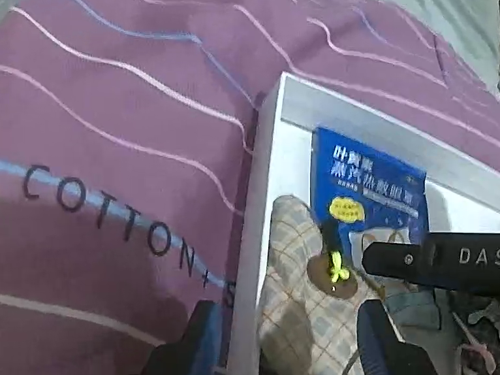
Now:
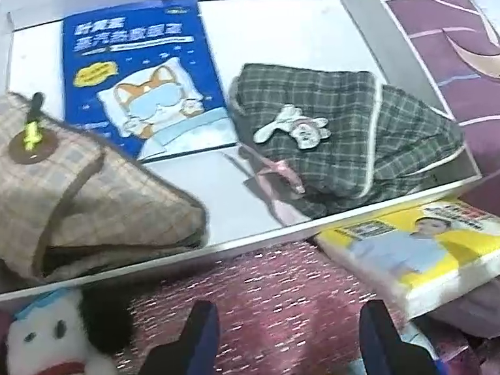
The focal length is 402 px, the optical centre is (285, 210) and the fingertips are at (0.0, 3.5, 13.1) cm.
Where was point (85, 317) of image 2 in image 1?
out of view
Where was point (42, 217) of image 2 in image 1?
[344, 361]
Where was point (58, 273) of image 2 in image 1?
out of view
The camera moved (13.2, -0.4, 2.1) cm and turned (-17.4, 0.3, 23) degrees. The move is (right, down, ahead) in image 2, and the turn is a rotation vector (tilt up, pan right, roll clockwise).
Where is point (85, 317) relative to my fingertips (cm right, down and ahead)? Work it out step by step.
Match in image 1: out of view, so can't triangulate
Depth by eye ≈ 12.9 cm
Right of the camera ≈ -7.3 cm
Down from the camera ≈ 3.9 cm
From the fingertips = (right, down, depth) - fingertips = (-7.3, 3.9, 12.9) - (0.0, 3.5, 13.1) = (-7.3, 0.4, -0.2) cm
Would the fingertips close on that exact spot? no
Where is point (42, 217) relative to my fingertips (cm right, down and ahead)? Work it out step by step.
Match in image 1: (344, 361)
Lens distortion: too large to triangulate
Depth by eye ≈ 13.9 cm
Right of the camera ≈ -9.7 cm
Down from the camera ≈ 0.3 cm
From the fingertips = (right, down, depth) - fingertips = (-9.7, 0.3, 13.9) - (0.0, 3.5, 13.1) = (-9.7, -3.2, 0.8) cm
Would the fingertips close on that exact spot? no
